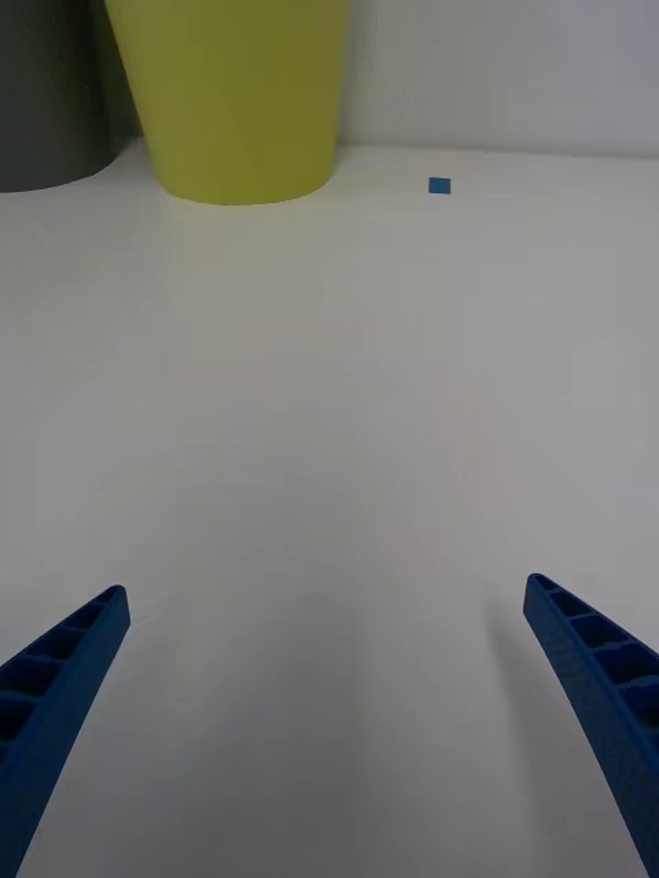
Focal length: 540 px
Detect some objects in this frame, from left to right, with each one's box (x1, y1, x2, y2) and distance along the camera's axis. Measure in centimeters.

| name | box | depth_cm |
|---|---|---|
| dark gray bucket | [0, 0, 128, 192] | 41.8 |
| yellow bucket | [106, 0, 347, 204] | 37.4 |
| small blue square | [428, 177, 452, 195] | 46.6 |

